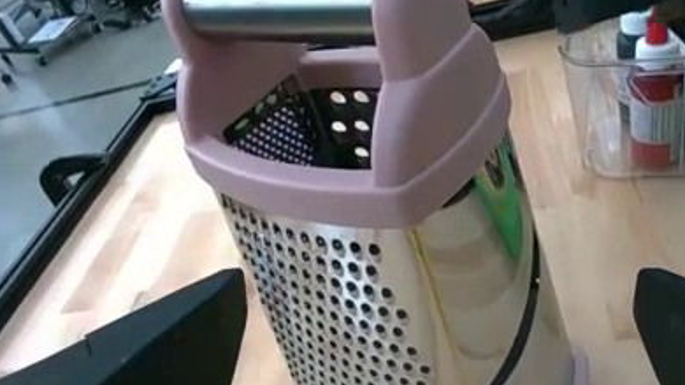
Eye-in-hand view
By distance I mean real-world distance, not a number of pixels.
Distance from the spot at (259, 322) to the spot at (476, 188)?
roughly 11.0 inches
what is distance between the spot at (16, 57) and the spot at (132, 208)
roughly 191.9 inches
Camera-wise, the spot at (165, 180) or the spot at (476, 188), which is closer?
the spot at (476, 188)
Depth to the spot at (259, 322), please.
roughly 16.8 inches
